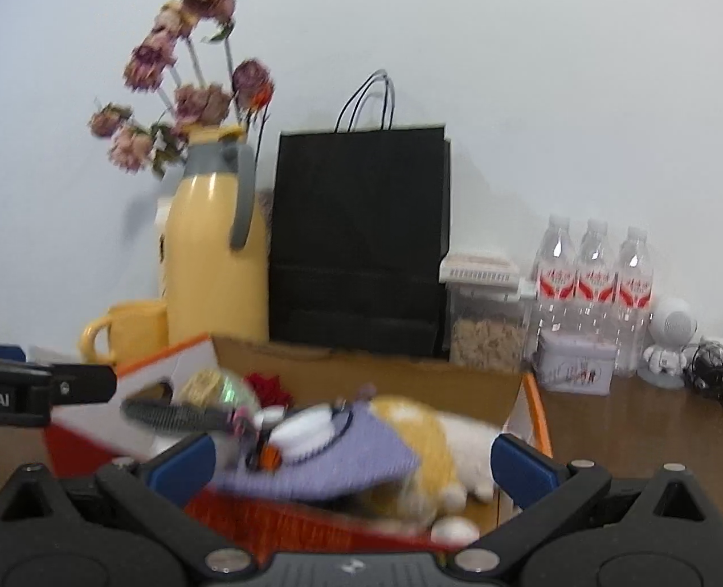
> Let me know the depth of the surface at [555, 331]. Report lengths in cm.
Close to 55.7cm.
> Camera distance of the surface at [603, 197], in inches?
Approximately 22.4in.
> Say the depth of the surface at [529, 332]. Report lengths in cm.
About 56.7cm from the camera.
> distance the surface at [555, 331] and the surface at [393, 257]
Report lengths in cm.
It comes to 25.3cm.
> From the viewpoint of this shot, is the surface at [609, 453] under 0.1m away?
No
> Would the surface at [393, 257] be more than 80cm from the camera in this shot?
No
